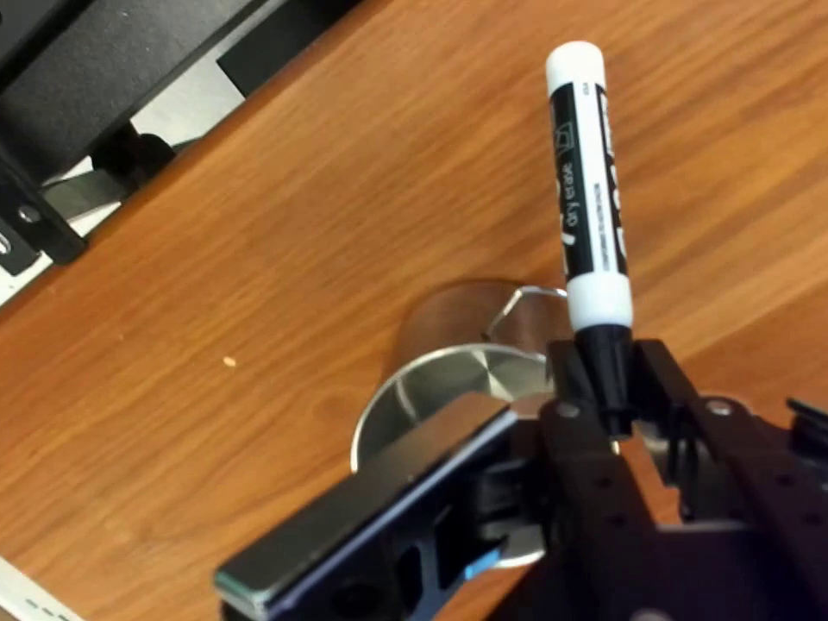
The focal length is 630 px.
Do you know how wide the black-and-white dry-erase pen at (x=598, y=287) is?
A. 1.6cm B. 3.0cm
A
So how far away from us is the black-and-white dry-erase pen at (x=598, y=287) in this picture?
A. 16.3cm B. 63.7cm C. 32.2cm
A
